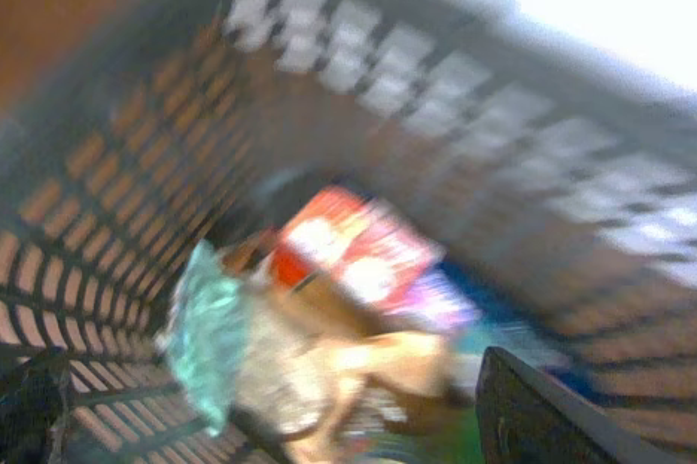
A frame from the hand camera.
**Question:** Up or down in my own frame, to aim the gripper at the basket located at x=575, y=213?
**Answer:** To aim directly at the basket located at x=575, y=213, the end effector must shift, in its own frame, down.

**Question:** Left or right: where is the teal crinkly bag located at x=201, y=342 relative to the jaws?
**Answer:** left

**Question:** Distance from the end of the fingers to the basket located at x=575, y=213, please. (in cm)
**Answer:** 28.6 cm from the fingertips.

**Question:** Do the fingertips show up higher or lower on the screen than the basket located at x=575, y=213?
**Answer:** The fingertips are lower in the picture.

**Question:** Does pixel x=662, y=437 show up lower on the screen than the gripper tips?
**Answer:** Yes.

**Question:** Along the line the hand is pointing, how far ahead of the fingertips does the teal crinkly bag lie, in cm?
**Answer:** Close to 24.3 cm.

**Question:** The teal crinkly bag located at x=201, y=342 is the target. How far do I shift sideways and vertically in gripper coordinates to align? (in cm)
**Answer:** It's 6.6 cm to the left and 20.8 cm down.

